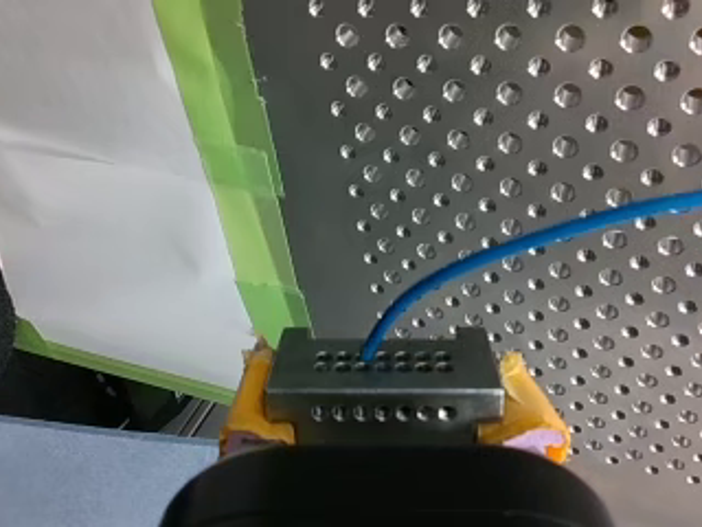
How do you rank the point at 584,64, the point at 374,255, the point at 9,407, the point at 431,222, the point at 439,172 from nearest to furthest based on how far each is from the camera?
the point at 584,64
the point at 439,172
the point at 431,222
the point at 374,255
the point at 9,407

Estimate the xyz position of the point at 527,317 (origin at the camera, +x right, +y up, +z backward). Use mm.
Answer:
(82, -25, -305)

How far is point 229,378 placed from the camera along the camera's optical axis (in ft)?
1.542

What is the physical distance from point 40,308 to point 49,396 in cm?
37.7

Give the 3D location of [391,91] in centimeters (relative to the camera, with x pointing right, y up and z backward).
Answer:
(1.6, 6.6, -25.5)

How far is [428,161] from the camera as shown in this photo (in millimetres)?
270

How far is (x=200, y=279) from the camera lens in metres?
0.397

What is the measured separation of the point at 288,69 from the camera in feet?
0.881

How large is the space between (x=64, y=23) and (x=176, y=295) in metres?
0.172

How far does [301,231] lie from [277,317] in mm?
77

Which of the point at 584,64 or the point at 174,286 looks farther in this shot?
the point at 174,286

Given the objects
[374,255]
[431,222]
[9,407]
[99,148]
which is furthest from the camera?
[9,407]

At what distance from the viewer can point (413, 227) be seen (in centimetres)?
29.6

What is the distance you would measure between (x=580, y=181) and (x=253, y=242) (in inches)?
6.86

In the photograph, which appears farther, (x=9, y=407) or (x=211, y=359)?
(x=9, y=407)

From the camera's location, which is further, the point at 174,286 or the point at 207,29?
the point at 174,286

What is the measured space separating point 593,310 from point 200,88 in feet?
0.648

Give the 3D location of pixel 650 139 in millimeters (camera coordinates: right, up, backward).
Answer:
(102, 42, -225)

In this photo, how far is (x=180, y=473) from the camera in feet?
1.679

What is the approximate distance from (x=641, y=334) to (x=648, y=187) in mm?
77

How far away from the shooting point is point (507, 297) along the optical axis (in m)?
0.304

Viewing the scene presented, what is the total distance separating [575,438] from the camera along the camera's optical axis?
34.9cm

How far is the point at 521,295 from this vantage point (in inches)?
11.84
